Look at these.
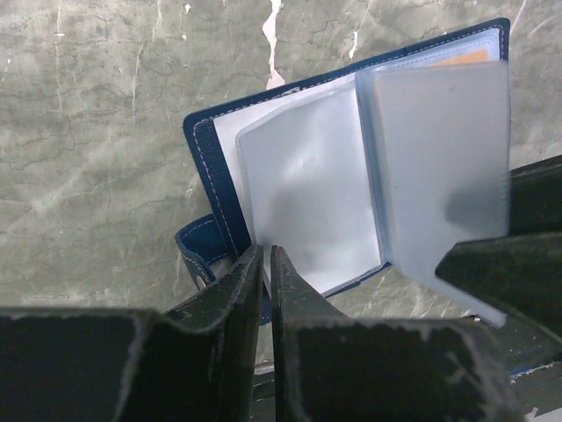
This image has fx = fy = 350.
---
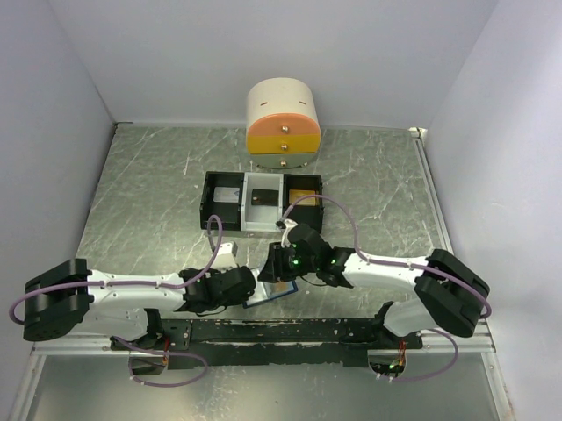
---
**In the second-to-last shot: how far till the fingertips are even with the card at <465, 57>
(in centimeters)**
7.1 centimetres

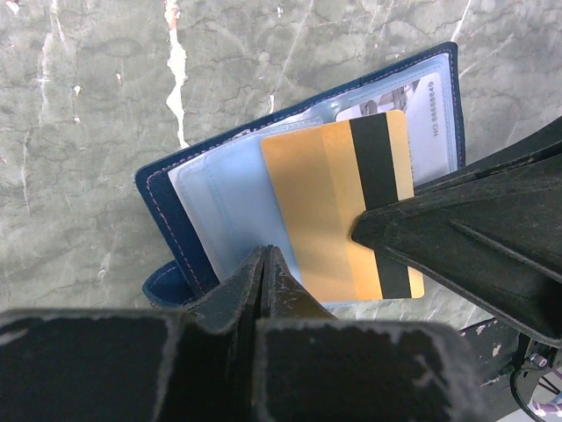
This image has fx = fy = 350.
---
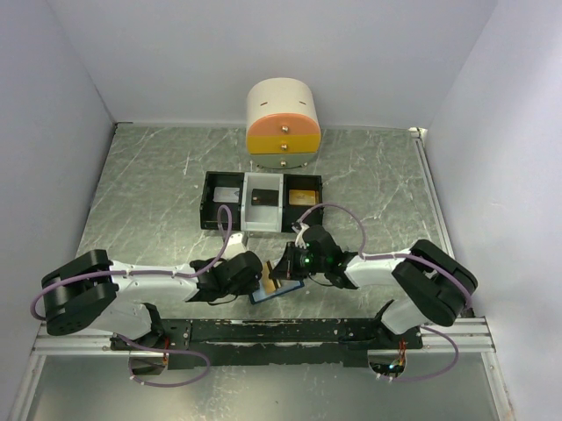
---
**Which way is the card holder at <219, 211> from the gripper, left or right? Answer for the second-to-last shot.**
left

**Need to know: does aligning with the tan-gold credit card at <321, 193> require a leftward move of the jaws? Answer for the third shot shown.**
no

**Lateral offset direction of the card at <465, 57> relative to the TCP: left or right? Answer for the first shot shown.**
right

